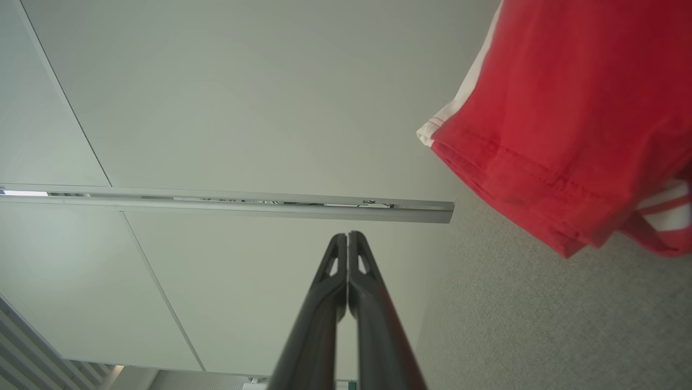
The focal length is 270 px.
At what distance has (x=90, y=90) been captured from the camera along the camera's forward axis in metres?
0.647

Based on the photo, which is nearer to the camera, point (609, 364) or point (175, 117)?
point (609, 364)

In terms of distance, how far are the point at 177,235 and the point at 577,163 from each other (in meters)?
1.005

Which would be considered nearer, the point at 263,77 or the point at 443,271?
the point at 443,271

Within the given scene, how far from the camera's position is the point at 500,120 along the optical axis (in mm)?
167

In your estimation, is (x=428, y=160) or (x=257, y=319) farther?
(x=257, y=319)

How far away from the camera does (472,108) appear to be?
7.27 inches

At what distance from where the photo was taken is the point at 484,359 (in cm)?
29.2

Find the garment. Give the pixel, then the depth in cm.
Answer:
(568,125), 11.7 cm

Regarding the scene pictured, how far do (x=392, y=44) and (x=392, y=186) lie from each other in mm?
335

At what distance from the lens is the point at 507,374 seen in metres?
0.248

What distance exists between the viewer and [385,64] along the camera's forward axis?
57.7 cm

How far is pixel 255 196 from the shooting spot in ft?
2.574

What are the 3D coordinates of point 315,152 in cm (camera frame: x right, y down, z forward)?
(-7.8, -16.1, 69.9)

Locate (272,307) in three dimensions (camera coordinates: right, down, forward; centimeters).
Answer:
(-28.2, 36.6, 103.7)

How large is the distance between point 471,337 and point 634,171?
0.292 m

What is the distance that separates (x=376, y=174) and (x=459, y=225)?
1.185 feet

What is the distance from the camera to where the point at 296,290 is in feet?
3.186
